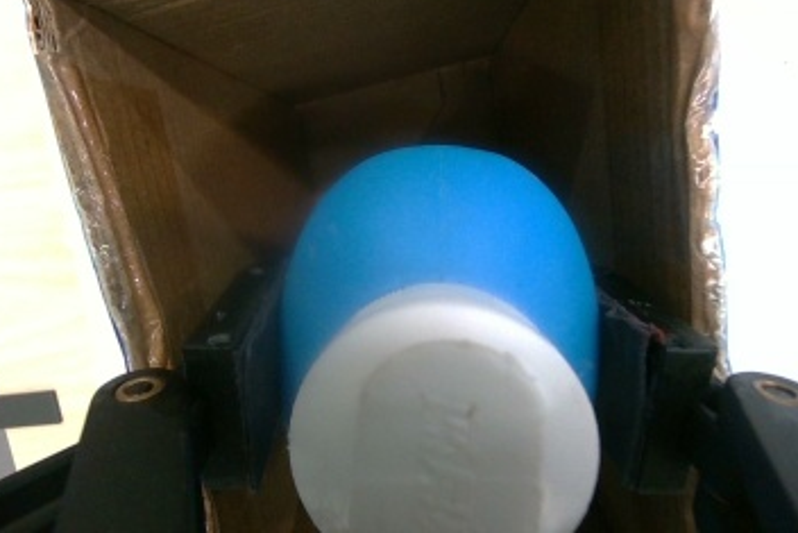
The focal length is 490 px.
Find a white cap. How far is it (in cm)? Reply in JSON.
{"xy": [445, 443], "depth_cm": 5.7}
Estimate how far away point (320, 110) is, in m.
0.237
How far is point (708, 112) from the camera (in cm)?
7.2
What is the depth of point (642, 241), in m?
0.077
